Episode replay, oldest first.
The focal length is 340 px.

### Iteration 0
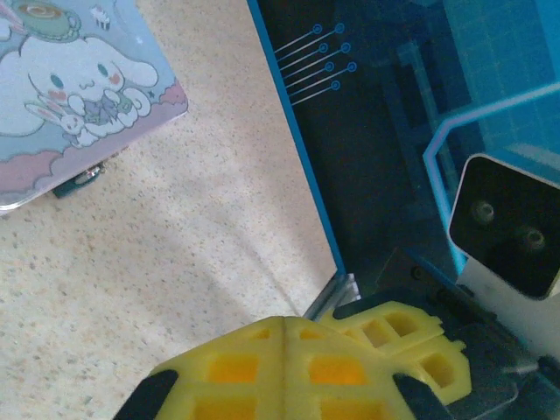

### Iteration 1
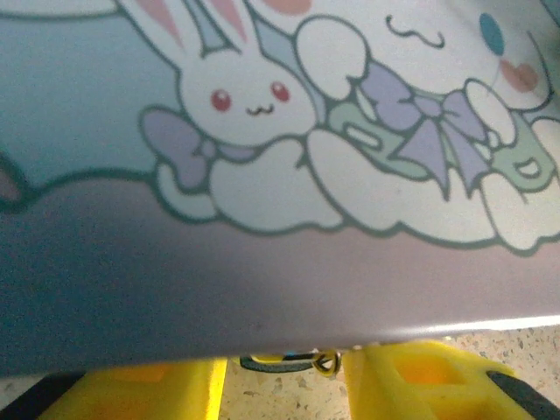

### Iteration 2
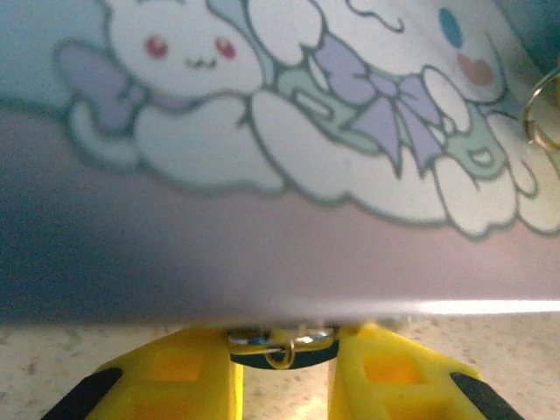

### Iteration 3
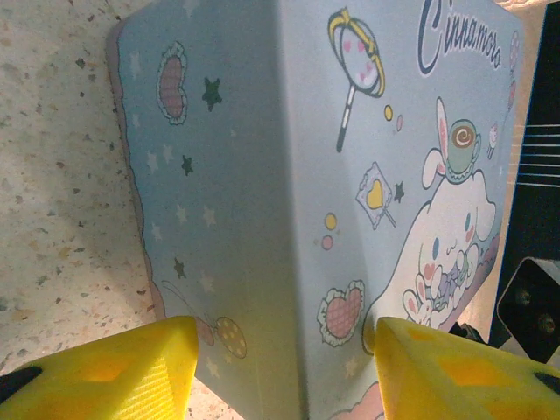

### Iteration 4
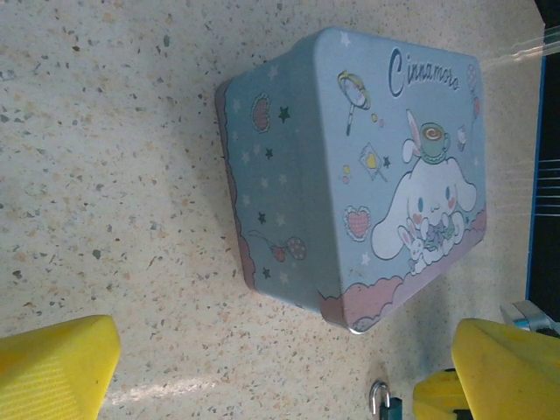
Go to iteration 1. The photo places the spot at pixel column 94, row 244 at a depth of 3.0 cm.
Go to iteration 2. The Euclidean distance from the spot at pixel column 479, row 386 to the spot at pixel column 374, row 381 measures 1.8 cm.
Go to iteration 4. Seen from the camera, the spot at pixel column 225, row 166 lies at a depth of 18.8 cm.
